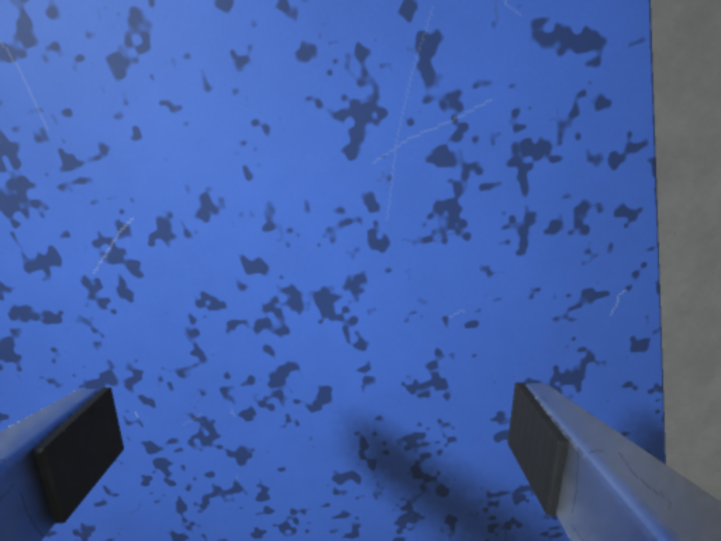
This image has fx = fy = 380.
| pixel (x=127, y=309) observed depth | 136 mm |
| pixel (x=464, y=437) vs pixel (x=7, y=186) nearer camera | pixel (x=7, y=186) |
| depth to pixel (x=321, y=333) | 138 mm |
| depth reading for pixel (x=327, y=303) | 135 mm |
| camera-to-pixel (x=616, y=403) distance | 147 mm |
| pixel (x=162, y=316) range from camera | 137 mm |
